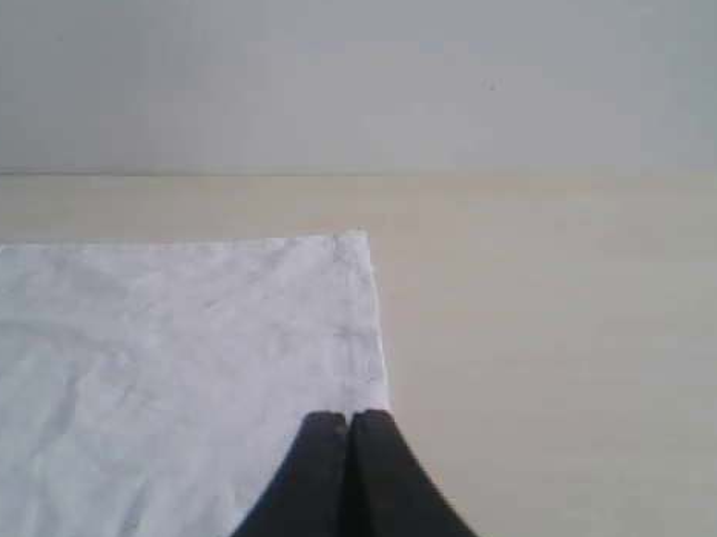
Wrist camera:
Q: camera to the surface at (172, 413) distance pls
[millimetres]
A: 403 mm
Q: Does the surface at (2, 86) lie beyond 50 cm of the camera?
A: Yep
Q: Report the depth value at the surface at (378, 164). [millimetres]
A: 662 mm
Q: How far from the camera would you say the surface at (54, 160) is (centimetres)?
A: 67.3 cm
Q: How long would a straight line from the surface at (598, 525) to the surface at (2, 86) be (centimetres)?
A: 56.8 cm
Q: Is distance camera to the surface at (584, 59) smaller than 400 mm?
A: Nope
